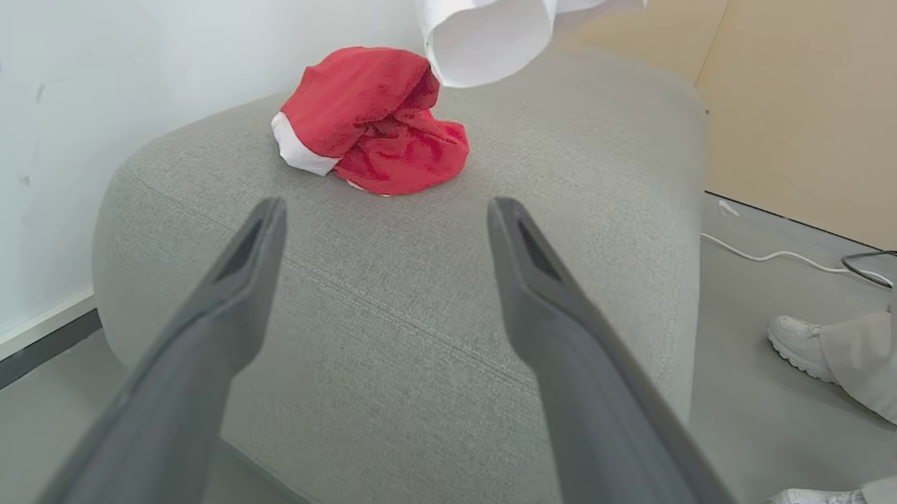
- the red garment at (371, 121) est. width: 12.2 cm
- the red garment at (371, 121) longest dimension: 17.8 cm
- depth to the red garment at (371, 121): 43.9 cm
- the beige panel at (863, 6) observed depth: 112.6 cm
